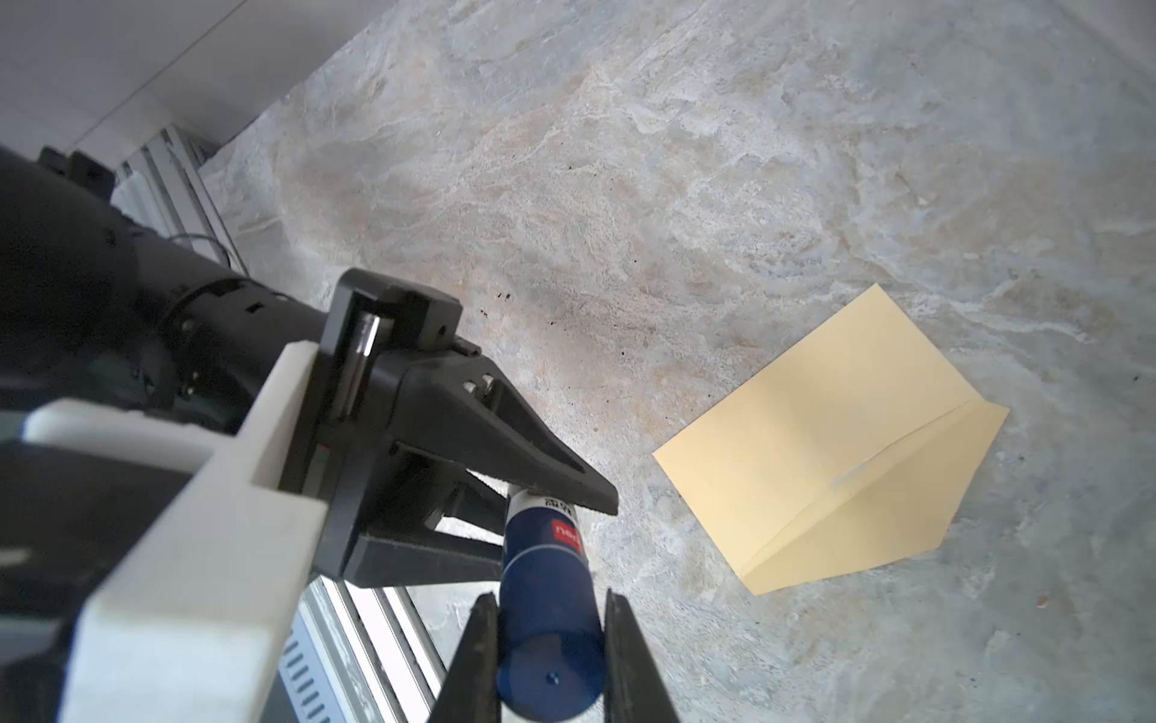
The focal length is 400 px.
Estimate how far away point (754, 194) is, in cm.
35.7
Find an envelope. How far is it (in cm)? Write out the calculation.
Pixel: (820, 473)
Edge pixels: (723, 554), (960, 373)
Apparent size = sqrt((960 - 723)**2 + (554 - 373)**2) = 298 px
Physical size ~ 22.1 cm
Distance from the camera = focal length * physical size / apparent size = 400 * 22.1 / 298 = 29.7 cm
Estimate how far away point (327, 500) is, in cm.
12.3
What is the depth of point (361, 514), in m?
0.126
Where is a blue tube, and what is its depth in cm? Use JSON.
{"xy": [551, 661], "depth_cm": 8.4}
